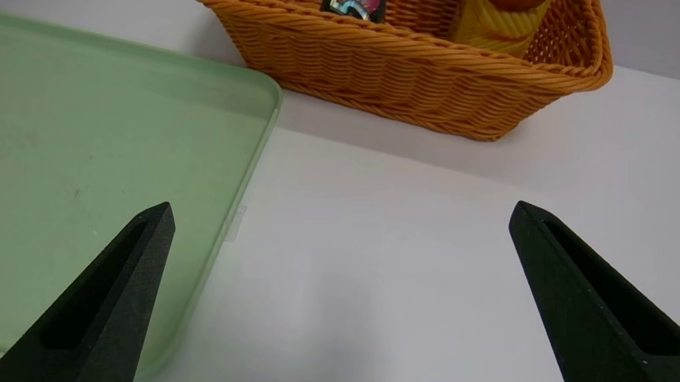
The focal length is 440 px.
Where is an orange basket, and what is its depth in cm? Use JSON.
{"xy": [387, 69], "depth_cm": 31.2}
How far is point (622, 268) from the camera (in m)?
0.299
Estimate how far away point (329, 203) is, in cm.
30.8
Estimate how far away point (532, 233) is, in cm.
10.6
